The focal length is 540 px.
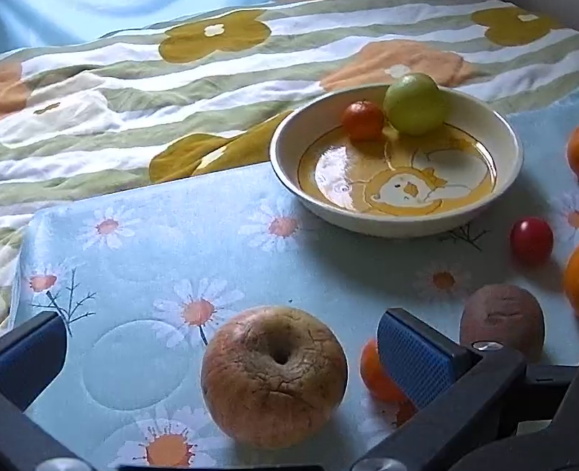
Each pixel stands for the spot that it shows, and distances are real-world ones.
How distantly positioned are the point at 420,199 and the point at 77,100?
0.858 m

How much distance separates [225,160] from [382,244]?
439mm

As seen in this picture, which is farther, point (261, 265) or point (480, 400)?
point (261, 265)

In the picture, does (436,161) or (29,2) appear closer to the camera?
(436,161)

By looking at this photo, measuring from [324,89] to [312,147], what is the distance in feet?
1.722

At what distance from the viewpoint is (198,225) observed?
411 mm

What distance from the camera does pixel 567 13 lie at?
1.188 m

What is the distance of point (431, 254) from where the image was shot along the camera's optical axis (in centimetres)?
36.0

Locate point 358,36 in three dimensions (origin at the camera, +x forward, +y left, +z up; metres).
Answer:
(1.101, -0.158, 0.426)

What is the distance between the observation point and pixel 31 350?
0.117 meters

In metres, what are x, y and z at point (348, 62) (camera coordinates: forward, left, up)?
(1.022, -0.121, 0.339)

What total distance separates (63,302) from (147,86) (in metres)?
0.786

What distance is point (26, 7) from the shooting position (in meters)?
1.438

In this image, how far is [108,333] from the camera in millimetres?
336

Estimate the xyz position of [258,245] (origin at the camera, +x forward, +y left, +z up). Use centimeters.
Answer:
(38.7, 2.2, -0.8)

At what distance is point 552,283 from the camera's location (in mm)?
326

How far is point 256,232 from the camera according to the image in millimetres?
398

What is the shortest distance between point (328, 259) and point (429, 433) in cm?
29.4

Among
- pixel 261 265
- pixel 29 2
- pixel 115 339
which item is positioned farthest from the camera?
pixel 29 2

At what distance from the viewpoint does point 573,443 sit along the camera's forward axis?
68 mm

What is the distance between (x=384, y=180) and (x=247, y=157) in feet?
1.245

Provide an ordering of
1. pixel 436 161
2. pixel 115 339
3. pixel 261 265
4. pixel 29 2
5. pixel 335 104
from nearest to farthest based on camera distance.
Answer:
pixel 115 339
pixel 261 265
pixel 436 161
pixel 335 104
pixel 29 2

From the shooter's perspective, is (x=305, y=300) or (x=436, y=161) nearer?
(x=305, y=300)
